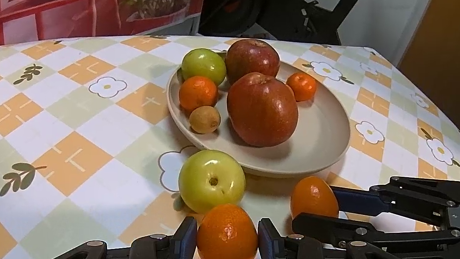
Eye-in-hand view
If the robot picked up the green apple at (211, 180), would it need to carry it left or right to reach the plate at (318, 143)?
Right
Seen from the wrist camera, is moving the plate at (318, 143) toward the small brown fruit at (204, 120) a move to the right or to the left?
Left
To get to the tangerine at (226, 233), does the plate at (318, 143) need to travel up or down in the frame?
Down
depth check: moving the tangerine to the small brown fruit at (204, 120), does it go closer to the camera or farther from it?
Farther
In comparison with the plate at (318, 143), is the tangerine positioned left or right in the photo?
Left
To get to the green apple, does the small brown fruit at (204, 120) need to travel up or down in the frame?
Down
